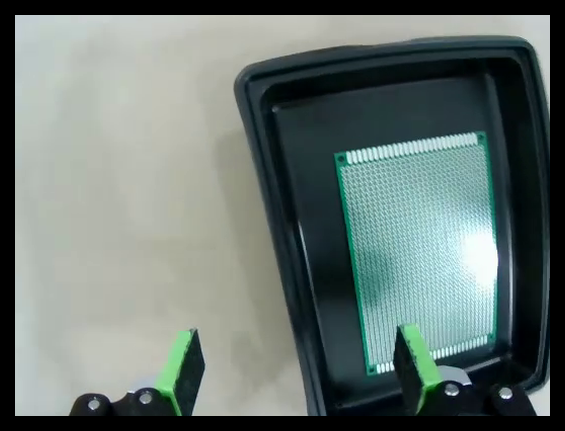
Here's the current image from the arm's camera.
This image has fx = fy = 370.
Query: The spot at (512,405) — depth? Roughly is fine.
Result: 78 millimetres
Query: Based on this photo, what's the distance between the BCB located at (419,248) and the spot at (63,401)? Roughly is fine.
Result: 246 millimetres
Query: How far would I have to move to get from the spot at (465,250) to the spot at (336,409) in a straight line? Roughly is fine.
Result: 112 millimetres
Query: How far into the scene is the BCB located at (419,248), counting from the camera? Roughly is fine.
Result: 176 millimetres
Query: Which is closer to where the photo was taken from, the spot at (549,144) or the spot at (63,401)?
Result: the spot at (549,144)
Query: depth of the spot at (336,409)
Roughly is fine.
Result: 182 millimetres
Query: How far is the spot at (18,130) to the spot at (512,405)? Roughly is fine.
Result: 251 millimetres
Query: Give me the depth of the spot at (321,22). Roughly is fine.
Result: 158 millimetres
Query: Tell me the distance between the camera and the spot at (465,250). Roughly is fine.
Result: 177 millimetres
